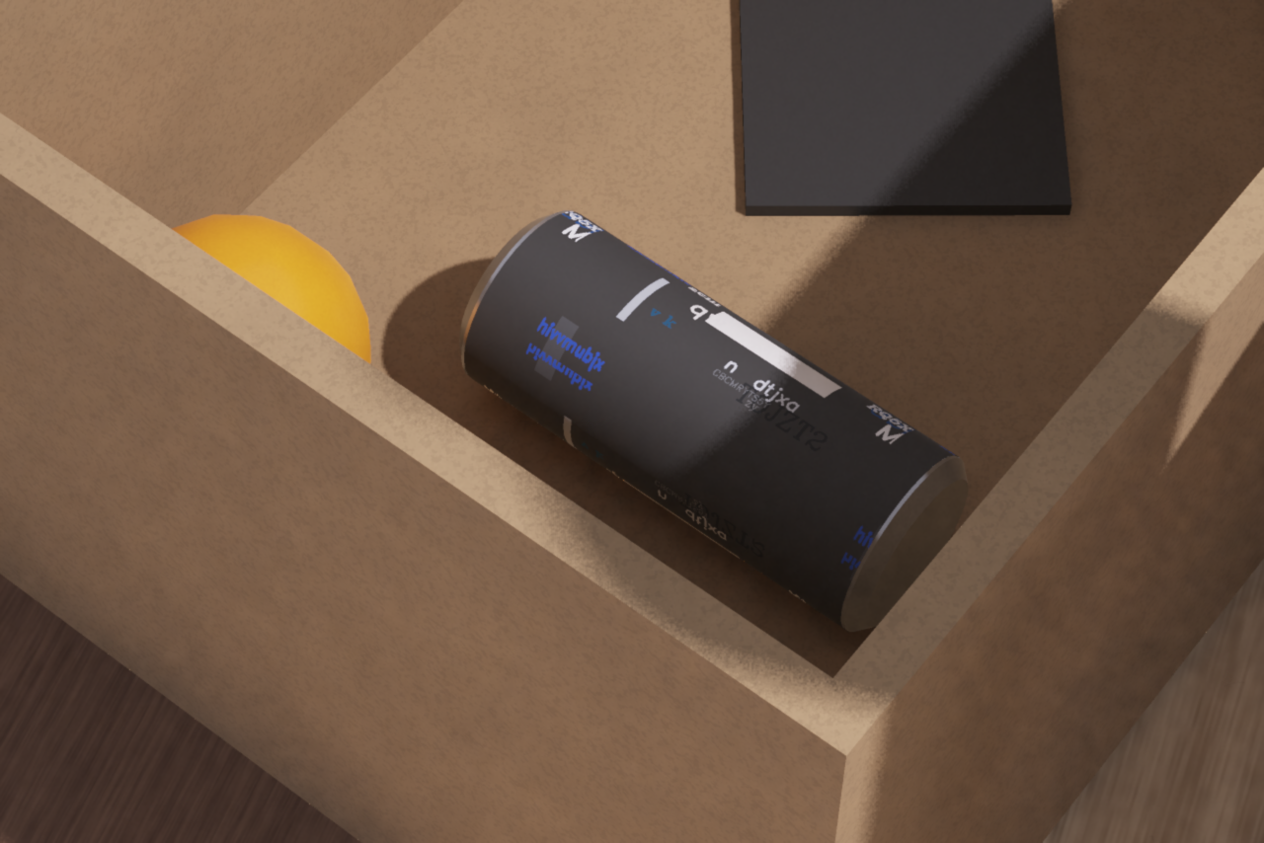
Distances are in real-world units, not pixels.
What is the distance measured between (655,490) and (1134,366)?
0.748 feet

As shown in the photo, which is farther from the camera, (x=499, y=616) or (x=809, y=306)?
(x=809, y=306)

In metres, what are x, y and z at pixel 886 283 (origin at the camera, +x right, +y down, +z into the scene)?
(0.071, -0.039, 0.897)

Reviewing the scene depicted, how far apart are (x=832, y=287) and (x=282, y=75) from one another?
0.539ft

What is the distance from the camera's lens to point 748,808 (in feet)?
2.056

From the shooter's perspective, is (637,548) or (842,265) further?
(842,265)

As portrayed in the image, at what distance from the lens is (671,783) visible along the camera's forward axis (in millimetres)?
643

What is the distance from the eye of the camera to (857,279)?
0.898 meters

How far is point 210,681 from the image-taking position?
79.6 cm

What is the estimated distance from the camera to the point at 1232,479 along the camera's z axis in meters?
0.750

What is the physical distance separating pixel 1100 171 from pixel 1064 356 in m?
0.066

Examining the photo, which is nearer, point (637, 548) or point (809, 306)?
point (637, 548)

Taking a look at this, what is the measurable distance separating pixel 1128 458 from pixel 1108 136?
30.2 centimetres

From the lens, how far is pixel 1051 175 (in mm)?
911

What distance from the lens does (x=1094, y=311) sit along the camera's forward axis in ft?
2.928

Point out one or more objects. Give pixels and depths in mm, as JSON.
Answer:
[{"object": "can", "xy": [712, 418], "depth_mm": 814}]

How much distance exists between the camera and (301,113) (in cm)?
90.7

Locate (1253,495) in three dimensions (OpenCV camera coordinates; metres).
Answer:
(0.153, 0.018, 0.786)
